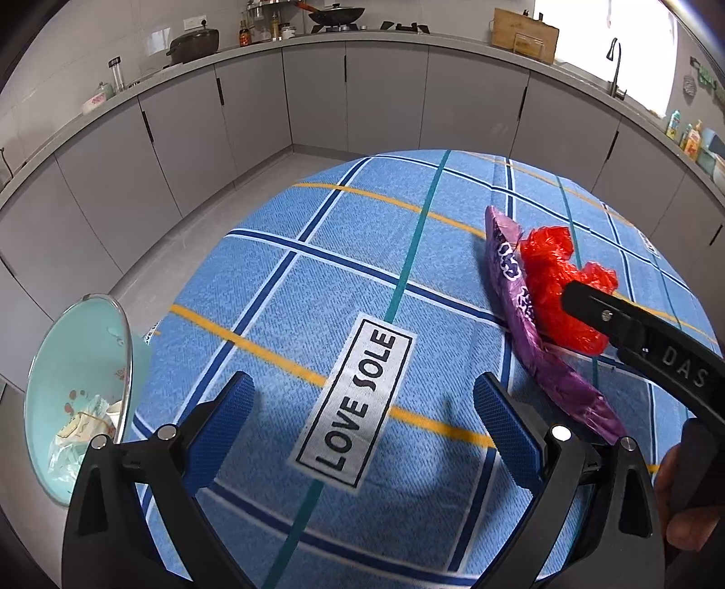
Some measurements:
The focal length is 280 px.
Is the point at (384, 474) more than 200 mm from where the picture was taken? No
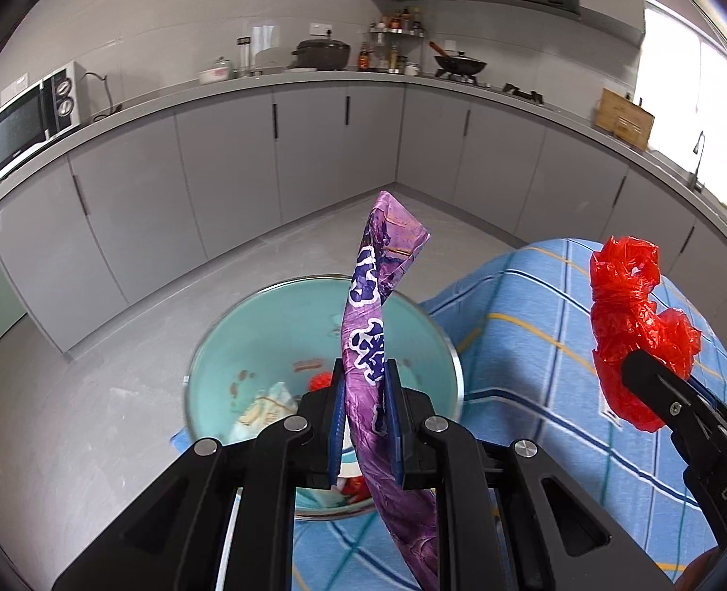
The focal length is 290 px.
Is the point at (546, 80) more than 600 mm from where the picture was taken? Yes
